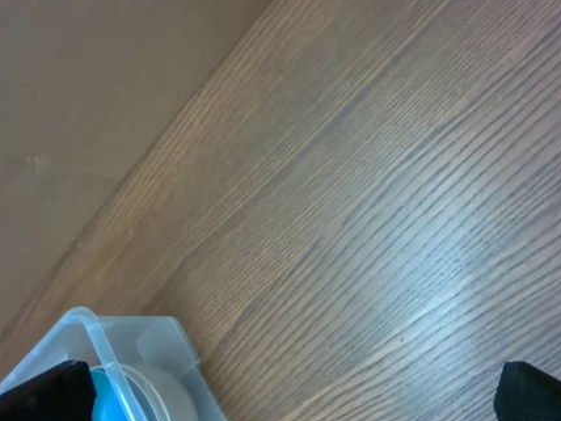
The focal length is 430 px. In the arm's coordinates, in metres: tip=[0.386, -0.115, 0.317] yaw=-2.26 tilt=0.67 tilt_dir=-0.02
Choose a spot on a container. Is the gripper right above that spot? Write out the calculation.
Container: at (139, 345)
Where the gripper would land: (446, 295)
Gap right in the image ≈ -0.333 m
Gap up in the image ≈ -0.069 m
Image right, in the arm's axes = (cos(yaw), sin(yaw)) = (cos(-2.26), sin(-2.26)) = (-0.636, -0.772)
Image up, in the arm's axes = (-sin(yaw), cos(yaw)) = (0.772, -0.636)
Move = gap right · image right + gap up · image up = -0.333 · (-0.636, -0.772) + (-0.069) · (0.772, -0.636) = (0.159, 0.301) m
New position = tip + move = (0.386, -0.115) + (0.159, 0.301) = (0.545, 0.186) m
Distance to move = √(0.159² + 0.301²) = 0.340 m
Lined up (within 0.02 m)? 0.340 ≥ 0.02, so no
